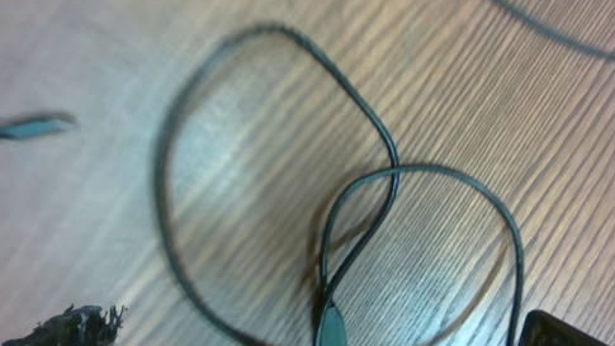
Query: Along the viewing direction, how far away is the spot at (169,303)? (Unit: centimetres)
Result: ~23.1 cm
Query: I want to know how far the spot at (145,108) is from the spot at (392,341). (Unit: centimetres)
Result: ~20.0 cm
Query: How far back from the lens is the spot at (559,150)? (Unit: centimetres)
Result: ~26.6 cm
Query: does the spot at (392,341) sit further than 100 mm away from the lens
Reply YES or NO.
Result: YES
